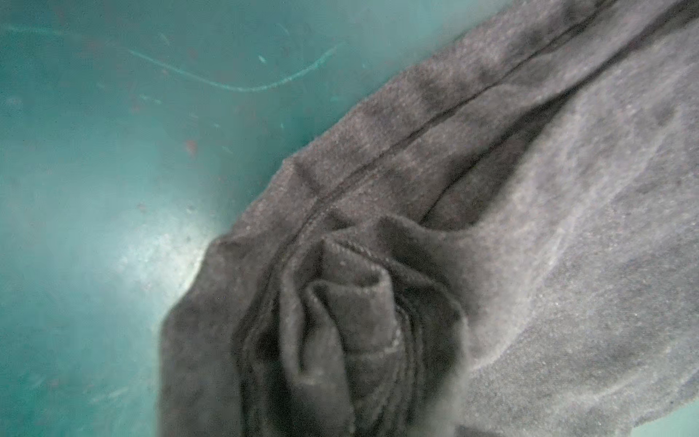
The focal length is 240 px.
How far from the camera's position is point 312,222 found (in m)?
0.09

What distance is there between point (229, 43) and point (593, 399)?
230 mm

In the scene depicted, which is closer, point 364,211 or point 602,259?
point 364,211

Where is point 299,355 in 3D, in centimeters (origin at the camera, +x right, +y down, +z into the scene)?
(-1.6, 4.3, 7.9)

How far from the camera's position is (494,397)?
4.87 inches

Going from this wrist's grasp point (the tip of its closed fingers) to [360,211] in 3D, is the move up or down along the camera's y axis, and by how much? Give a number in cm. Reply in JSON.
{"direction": "up", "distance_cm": 5.1}

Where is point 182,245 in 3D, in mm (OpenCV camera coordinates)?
(-57, 10, 84)

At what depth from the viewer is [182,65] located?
72mm

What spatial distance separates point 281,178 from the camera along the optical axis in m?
0.09

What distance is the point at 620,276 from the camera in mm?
121

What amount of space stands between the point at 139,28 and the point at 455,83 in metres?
0.10

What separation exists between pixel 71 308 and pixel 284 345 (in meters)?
0.07

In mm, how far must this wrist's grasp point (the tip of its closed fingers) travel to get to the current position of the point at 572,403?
134

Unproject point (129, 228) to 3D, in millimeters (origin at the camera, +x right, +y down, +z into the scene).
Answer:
(-71, 5, 79)

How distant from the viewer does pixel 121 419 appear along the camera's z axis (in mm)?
94

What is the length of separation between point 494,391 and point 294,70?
0.16 m

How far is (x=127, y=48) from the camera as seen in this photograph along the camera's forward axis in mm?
69

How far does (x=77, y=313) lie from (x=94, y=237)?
0.03 metres

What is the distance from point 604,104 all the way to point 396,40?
0.265 ft

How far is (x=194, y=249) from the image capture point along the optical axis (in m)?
0.09

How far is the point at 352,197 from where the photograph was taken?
9.2cm

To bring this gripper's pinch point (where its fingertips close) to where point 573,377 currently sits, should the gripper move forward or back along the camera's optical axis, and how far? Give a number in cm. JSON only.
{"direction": "forward", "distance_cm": 3.3}

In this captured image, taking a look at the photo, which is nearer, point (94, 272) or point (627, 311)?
point (94, 272)

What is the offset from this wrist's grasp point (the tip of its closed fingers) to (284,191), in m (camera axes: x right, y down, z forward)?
(-0.023, -0.058, -0.008)

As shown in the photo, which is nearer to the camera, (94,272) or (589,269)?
(94,272)
